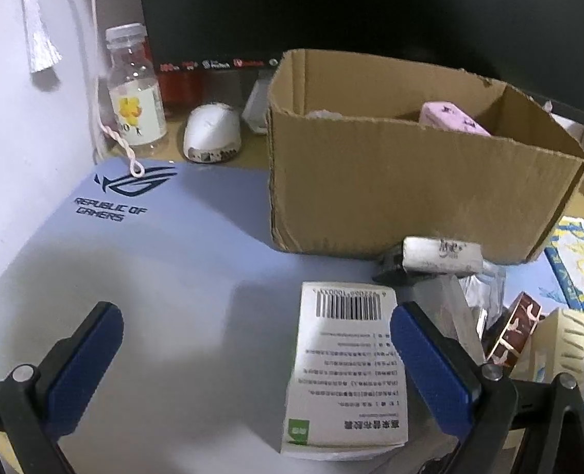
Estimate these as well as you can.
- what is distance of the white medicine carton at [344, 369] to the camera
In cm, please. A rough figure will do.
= 12
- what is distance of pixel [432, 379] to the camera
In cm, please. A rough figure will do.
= 8
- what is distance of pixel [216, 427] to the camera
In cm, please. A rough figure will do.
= 14
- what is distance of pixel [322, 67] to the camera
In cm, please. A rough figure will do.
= 26
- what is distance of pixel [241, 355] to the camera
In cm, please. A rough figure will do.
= 17
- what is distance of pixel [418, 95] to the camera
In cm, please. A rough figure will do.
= 27
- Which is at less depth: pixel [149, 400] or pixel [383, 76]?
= pixel [149, 400]
